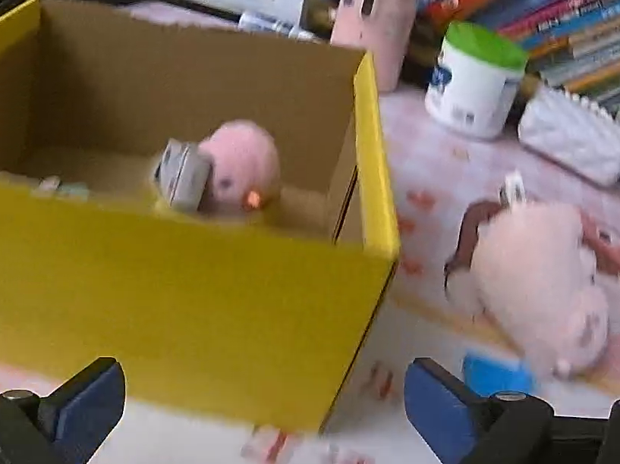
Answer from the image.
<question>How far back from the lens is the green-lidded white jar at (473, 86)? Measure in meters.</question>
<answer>Looks like 0.529 meters.</answer>
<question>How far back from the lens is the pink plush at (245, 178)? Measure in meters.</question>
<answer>Looks like 0.314 meters.</answer>
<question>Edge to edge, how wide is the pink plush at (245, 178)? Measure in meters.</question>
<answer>Looks like 0.037 meters.</answer>
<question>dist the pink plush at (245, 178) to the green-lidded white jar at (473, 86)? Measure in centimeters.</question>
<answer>About 33.0 centimeters, straight-line.</answer>
